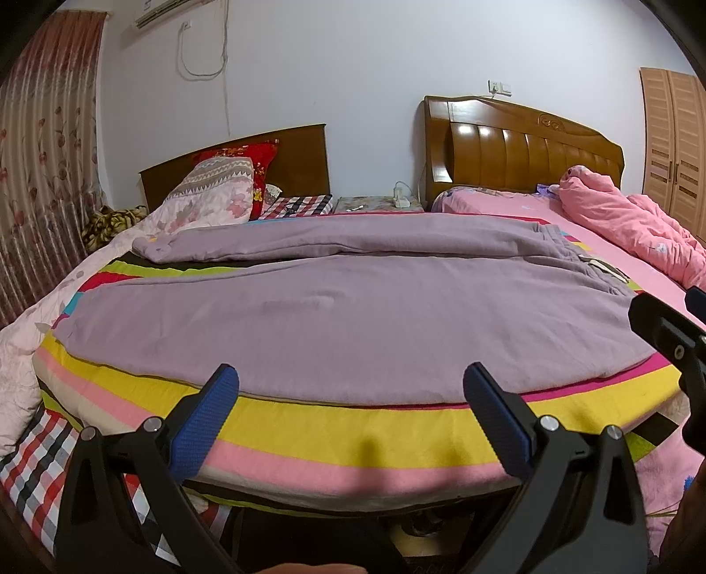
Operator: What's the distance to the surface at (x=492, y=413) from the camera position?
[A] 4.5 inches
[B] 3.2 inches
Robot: [B] 3.2 inches
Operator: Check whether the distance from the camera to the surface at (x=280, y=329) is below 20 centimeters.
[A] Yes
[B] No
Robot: [B] No
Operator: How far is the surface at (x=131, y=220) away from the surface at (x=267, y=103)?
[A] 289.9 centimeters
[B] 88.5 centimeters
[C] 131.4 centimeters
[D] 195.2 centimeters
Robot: [C] 131.4 centimeters
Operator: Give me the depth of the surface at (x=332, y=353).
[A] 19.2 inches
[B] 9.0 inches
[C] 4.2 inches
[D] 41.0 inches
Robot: [B] 9.0 inches
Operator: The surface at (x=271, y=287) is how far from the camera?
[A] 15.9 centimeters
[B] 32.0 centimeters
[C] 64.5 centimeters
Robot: [B] 32.0 centimeters
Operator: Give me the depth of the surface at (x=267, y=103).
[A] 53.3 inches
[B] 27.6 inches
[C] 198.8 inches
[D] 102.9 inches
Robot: [A] 53.3 inches
